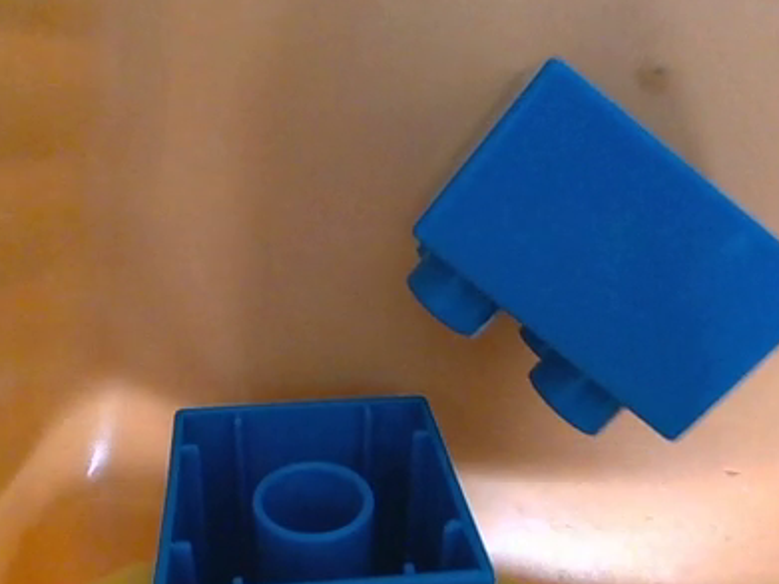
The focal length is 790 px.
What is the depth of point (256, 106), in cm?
10.1
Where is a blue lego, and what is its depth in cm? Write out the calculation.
Location: (646, 292)
Edges: (467, 162), (735, 384)
Size in the image = sqrt((735 - 467)^2 + (384 - 162)^2) = 348 px
True size ≈ 3.1 cm
Depth = focal length * true size / size in the image = 790 * 3.1 / 348 = 7.0 cm
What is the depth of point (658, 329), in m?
0.07
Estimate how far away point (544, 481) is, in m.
0.11
